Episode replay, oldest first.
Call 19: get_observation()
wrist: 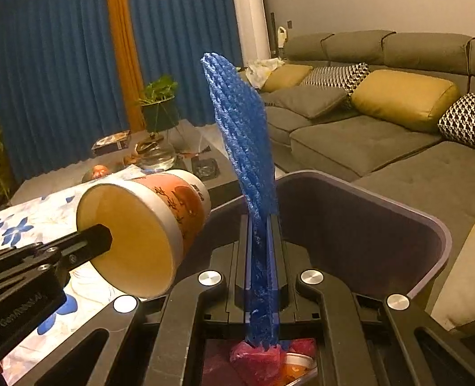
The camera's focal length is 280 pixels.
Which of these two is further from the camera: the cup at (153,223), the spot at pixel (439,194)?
The spot at pixel (439,194).
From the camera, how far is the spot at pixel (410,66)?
Approx. 52.2 in.
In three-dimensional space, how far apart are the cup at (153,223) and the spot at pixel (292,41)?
Approx. 114.9 in.
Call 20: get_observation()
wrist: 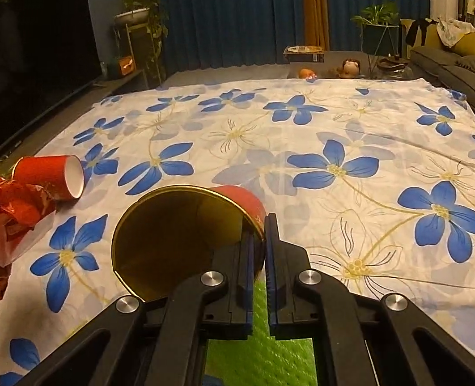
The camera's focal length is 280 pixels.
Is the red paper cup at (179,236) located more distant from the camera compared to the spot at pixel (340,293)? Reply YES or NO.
YES.
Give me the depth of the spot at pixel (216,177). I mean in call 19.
Approx. 42.8 in.
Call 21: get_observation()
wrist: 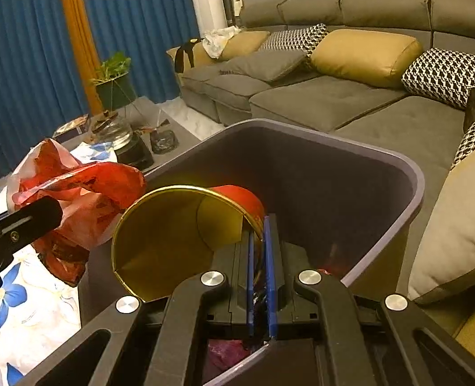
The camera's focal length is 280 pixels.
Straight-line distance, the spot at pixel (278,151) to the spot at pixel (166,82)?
Approx. 126.0 in.
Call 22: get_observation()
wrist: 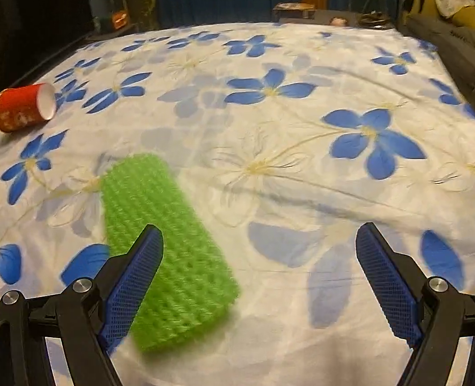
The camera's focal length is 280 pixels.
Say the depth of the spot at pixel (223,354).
Approx. 4.9 in.
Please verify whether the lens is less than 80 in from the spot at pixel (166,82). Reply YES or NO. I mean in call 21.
NO.
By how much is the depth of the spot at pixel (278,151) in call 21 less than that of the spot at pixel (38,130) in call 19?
92.8 in.
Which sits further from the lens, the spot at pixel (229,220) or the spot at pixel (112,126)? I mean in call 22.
The spot at pixel (112,126).
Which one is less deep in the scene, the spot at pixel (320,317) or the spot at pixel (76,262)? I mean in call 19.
The spot at pixel (320,317).
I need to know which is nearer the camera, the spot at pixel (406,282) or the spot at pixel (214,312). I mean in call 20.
The spot at pixel (214,312).
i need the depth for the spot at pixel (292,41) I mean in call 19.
Approx. 99.2 in.
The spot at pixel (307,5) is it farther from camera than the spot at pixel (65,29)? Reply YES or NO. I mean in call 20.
YES.
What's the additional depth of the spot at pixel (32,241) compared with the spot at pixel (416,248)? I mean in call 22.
Approx. 1.1 in.
